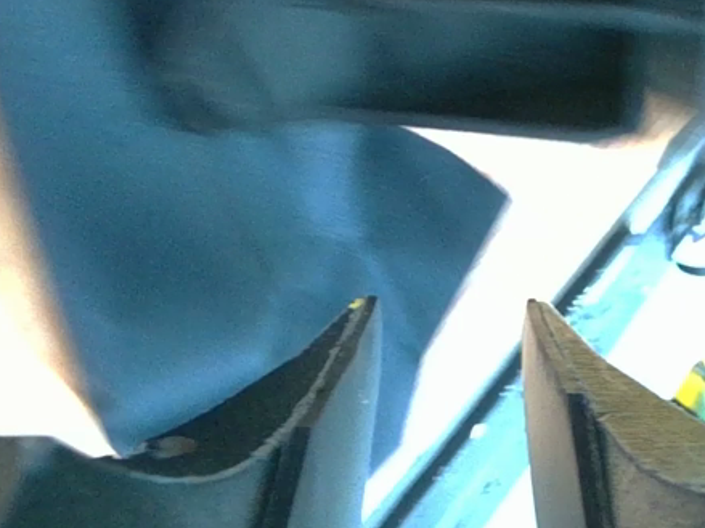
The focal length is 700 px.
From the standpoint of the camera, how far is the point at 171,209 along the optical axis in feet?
0.462

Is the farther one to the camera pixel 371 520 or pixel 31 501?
pixel 371 520

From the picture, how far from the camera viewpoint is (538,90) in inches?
3.92

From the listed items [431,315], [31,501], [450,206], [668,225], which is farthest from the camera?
[668,225]

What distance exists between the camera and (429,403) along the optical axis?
291 millimetres

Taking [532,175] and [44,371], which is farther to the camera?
[532,175]

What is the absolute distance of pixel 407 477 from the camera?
0.310 meters

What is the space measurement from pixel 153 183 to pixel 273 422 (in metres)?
0.067

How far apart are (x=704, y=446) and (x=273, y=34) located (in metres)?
0.076

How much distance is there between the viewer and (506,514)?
453 mm

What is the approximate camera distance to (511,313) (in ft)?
1.037

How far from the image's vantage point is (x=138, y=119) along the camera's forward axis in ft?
0.415

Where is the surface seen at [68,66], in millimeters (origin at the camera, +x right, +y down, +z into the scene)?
(-44, -31, 114)

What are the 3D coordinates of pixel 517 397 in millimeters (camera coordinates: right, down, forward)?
(90, 72, 371)

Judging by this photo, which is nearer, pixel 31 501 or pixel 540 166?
pixel 31 501

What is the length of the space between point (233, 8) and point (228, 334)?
3.63 inches

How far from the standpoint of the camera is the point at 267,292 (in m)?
0.174

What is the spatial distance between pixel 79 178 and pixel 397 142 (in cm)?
8.4

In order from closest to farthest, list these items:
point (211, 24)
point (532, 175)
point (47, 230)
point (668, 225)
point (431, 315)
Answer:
1. point (211, 24)
2. point (47, 230)
3. point (431, 315)
4. point (532, 175)
5. point (668, 225)

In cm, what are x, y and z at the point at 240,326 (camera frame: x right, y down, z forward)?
(-2.6, 1.5, 17.2)

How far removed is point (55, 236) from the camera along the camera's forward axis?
127 millimetres
